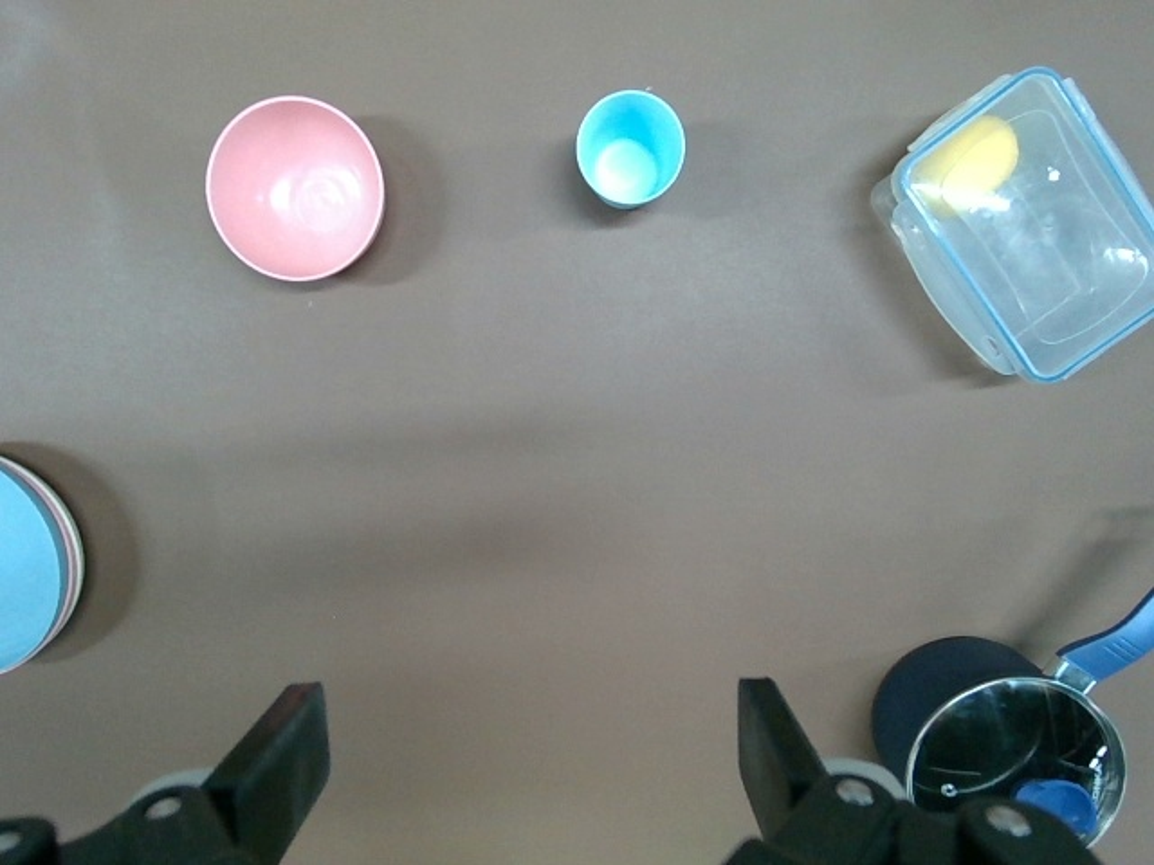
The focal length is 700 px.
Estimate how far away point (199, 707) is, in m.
0.640
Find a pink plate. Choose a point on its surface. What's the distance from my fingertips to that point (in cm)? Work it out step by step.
Where the fingertips would meet: at (535, 689), depth ~ 16.4 cm
Pink plate: at (294, 184), depth ~ 55.2 cm
Forward = object depth - fingertip depth = 55.2 - 16.4 = 38.8 cm
Right of the fingertips ~ -21.8 cm
Down from the fingertips ~ -26.0 cm
Straight-line distance = sqrt(forward**2 + right**2 + down**2) = sqrt(38.8**2 + (-21.8)**2 + (-26.0)**2) = 51.5 cm
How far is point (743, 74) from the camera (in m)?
0.556
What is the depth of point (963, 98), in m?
0.556
